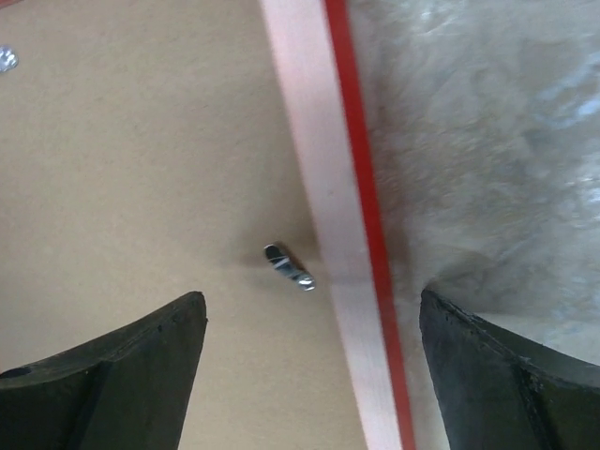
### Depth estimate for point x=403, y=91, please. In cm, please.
About 11.7 cm.

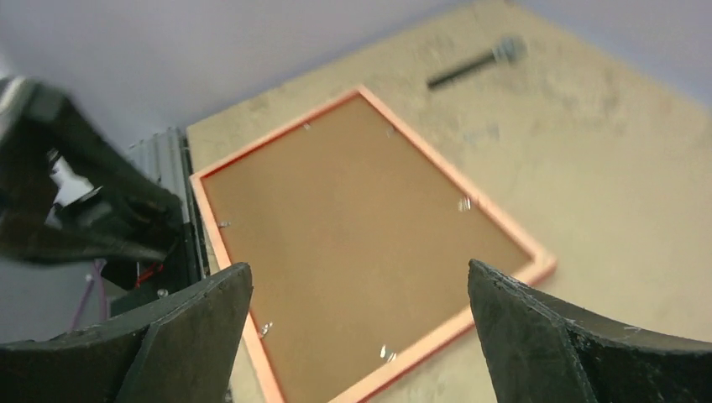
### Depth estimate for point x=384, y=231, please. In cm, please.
About 47.9 cm.

